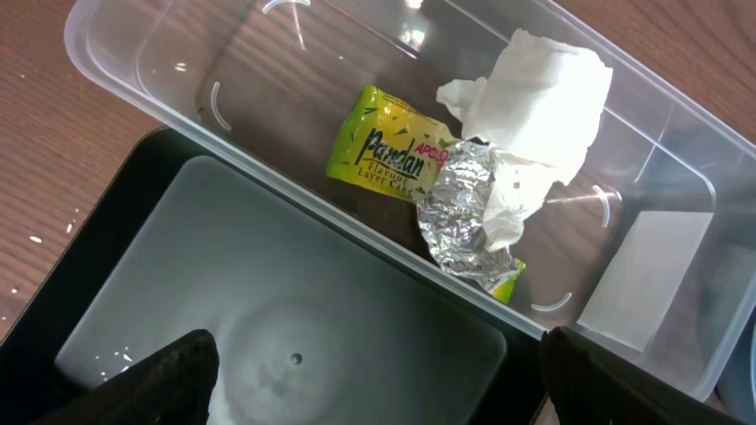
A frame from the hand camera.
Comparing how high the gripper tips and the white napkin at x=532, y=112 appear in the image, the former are lower.
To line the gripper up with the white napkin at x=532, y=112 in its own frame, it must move 3.1 cm up.
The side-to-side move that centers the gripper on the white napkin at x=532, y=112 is 8.0 cm to the right.
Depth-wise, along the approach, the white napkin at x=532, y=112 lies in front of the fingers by 13.4 cm.
